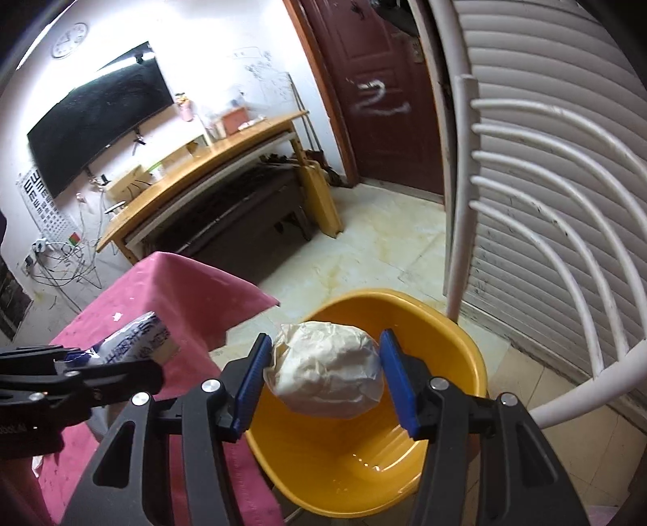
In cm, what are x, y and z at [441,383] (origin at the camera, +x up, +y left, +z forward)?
(-3.7, -4.0, 7.2)

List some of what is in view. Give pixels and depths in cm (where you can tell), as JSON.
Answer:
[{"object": "ribbed white shutter", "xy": [566, 61]}, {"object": "yellow basin", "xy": [465, 356], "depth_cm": 19.3}]

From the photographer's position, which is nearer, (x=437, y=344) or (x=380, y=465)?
(x=437, y=344)

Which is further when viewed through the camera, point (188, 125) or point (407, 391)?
point (188, 125)

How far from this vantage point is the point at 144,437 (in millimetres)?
45

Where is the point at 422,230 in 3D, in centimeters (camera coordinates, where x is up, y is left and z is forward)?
(25.9, -54.4, 130.1)

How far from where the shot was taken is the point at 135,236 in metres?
0.777

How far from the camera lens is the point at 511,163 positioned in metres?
0.196

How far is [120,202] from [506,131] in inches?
64.04

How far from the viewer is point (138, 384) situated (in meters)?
0.082

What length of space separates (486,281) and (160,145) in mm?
1821

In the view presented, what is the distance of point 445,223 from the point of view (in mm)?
1285

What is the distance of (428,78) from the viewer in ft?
2.834

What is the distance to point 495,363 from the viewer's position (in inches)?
27.40

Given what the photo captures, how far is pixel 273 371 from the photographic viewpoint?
106 millimetres

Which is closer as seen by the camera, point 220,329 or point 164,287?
point 164,287

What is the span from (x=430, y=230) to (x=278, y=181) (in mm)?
861

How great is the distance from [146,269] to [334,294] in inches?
37.29
